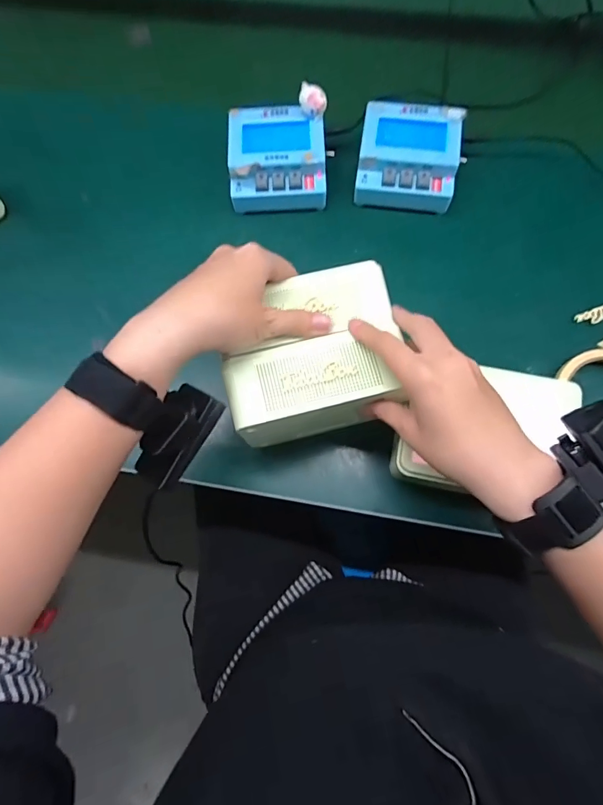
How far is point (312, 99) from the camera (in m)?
0.43
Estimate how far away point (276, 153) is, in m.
0.44
